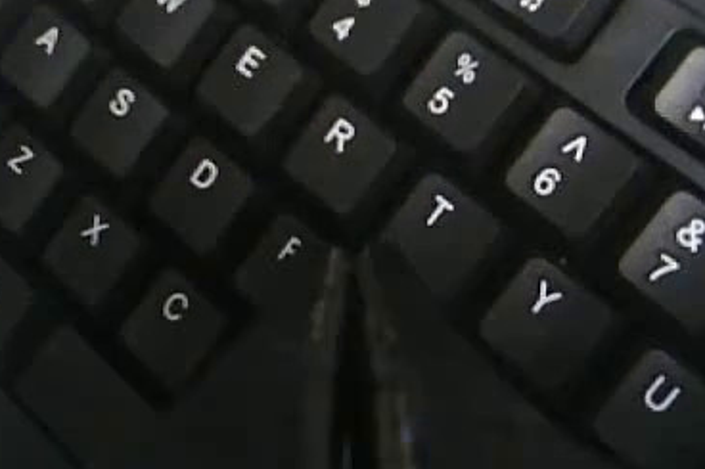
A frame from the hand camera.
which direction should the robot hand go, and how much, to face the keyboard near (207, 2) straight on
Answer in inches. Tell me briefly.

About 0.9 inches left and 1.3 inches up.

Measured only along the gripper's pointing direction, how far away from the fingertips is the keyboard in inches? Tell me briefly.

Something like 2.0 inches.

